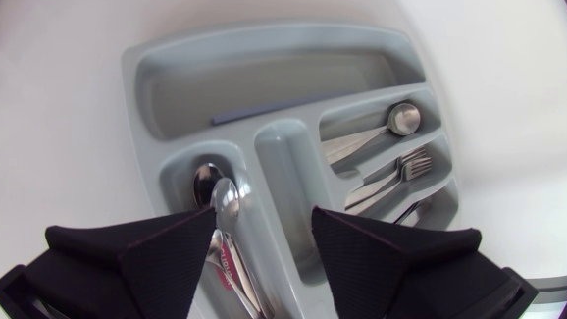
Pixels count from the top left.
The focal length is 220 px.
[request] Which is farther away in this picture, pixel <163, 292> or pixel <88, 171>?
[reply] pixel <88, 171>
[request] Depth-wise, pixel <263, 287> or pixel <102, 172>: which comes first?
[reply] pixel <102, 172>
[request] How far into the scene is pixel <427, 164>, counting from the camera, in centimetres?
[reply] 28cm
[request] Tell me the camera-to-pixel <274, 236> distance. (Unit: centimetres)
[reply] 14cm
